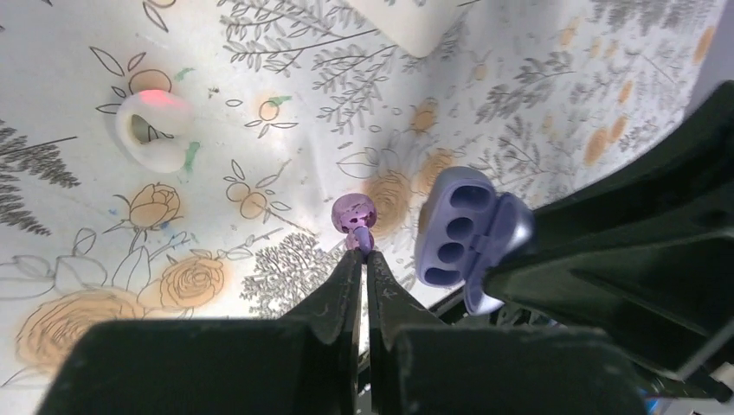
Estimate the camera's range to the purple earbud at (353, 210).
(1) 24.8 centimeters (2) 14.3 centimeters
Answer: (2)
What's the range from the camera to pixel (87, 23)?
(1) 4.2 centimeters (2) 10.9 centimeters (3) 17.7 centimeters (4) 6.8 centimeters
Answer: (2)
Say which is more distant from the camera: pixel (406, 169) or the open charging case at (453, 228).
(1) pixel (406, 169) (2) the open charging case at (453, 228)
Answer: (1)
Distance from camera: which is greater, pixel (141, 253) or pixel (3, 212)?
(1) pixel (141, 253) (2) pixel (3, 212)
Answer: (1)
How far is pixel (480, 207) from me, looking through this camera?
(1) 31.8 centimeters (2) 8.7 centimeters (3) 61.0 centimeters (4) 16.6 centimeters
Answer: (4)
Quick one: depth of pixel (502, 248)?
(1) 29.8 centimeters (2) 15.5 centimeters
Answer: (2)
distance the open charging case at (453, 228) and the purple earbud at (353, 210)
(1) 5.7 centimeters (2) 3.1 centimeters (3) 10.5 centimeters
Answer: (1)
